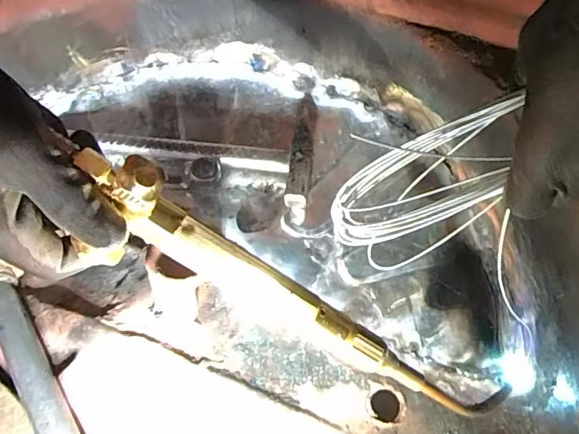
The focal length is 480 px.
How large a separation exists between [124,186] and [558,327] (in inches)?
12.54

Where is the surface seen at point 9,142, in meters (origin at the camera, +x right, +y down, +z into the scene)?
(-0.128, -0.034, 0.220)

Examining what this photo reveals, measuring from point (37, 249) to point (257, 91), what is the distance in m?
0.351

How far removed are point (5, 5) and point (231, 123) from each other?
236 mm

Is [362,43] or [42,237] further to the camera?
[362,43]

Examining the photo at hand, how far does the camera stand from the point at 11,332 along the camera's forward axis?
375mm

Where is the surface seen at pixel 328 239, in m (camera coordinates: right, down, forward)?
(0.037, 0.021, 0.453)

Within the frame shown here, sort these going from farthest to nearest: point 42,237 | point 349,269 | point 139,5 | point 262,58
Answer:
point 262,58
point 139,5
point 349,269
point 42,237

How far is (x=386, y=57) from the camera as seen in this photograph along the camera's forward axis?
46.5cm

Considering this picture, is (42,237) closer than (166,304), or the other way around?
(42,237)

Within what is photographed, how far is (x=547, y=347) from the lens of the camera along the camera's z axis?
357 millimetres

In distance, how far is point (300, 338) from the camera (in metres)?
0.406

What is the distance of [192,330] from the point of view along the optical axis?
388 millimetres

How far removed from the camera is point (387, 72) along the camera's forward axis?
47.5cm

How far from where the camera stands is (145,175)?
243mm

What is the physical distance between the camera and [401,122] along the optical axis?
493mm

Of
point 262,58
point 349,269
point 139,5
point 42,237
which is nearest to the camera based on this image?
point 42,237

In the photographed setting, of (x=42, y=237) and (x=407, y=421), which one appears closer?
(x=42, y=237)

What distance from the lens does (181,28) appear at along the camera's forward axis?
0.513m

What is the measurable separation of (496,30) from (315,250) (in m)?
0.243

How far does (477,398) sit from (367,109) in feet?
0.996

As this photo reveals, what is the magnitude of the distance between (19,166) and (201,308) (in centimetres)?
20.5

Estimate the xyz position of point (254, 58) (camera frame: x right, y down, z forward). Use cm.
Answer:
(-3.9, -17.8, 54.2)
